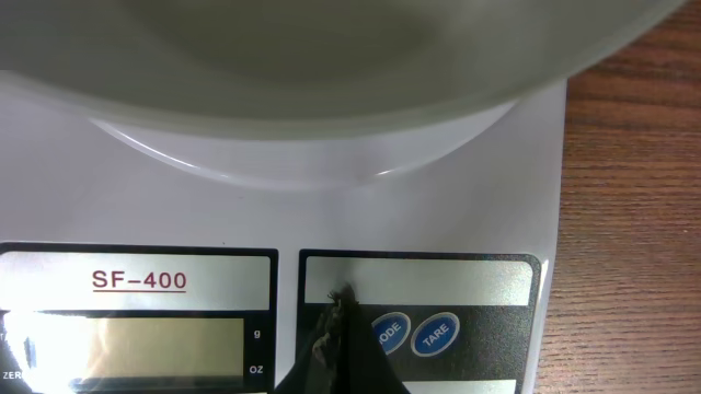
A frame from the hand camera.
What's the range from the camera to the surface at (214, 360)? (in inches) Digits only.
3.8
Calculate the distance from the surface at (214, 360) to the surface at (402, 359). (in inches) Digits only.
2.1
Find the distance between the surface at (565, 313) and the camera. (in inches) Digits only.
5.0
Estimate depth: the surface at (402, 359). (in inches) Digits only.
4.0
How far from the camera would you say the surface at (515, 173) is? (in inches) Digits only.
3.9
